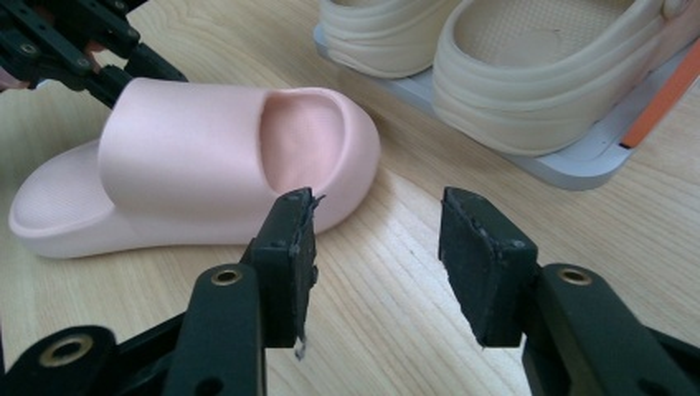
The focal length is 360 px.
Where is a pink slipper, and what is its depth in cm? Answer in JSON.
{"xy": [205, 149], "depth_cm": 17.9}
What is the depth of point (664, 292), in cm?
15.2
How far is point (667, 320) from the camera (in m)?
0.147
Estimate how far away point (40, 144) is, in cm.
32.8
